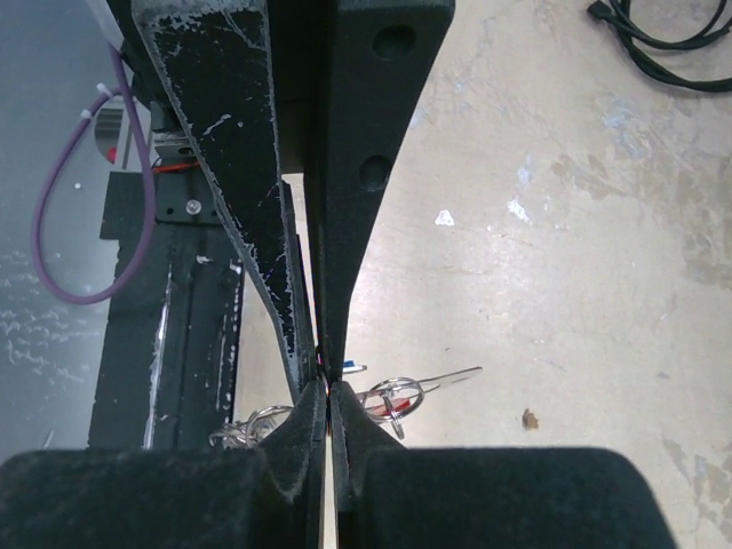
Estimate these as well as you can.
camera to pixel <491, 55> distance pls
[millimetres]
521 millimetres

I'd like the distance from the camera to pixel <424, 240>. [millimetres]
459 millimetres

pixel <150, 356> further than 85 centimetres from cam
Nope

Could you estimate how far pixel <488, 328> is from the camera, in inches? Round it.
17 inches

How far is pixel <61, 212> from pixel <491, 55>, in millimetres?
446 millimetres

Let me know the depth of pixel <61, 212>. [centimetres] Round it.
43 centimetres

